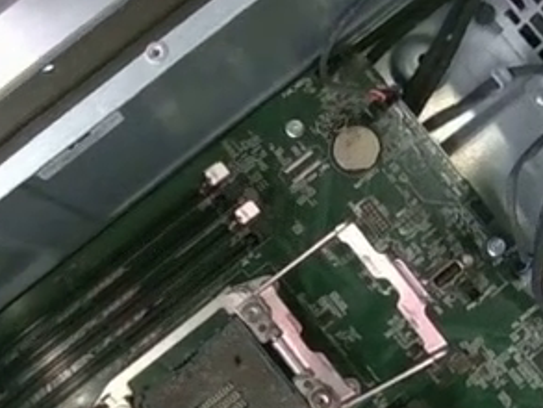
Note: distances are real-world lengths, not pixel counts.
The distance from the point at column 454, row 249 to the point at column 445, row 399 is 6.4 cm.
From where the picture was taken, the point at column 108, row 39 is about 17.3 cm away.
Looking through the camera, the point at column 315, row 290 is about 31.6 cm away.
Measured in 3D, the distance from the point at column 393, row 101 to the point at column 108, row 39 is 17.1 cm.
The estimated depth of the point at column 423, row 316 from the camera is 31.2 cm.
The point at column 454, row 249 has a depth from the camera of 32.0 cm.
